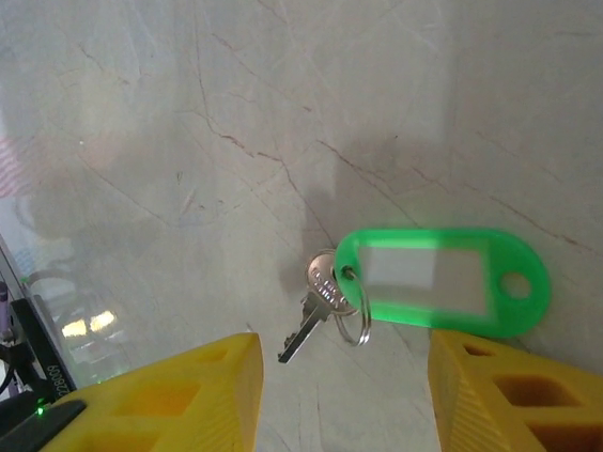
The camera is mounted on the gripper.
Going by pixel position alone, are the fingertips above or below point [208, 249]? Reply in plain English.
In the frame, the fingertips are below point [208, 249].
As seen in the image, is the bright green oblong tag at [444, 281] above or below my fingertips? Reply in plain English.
The bright green oblong tag at [444, 281] appears above the fingertips in the image.
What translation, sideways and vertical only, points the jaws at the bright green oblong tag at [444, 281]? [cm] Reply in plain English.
Jog 2.1 cm to the right and 1.7 cm up.
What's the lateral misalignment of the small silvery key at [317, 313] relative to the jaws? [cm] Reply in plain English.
0.7 cm to the left.
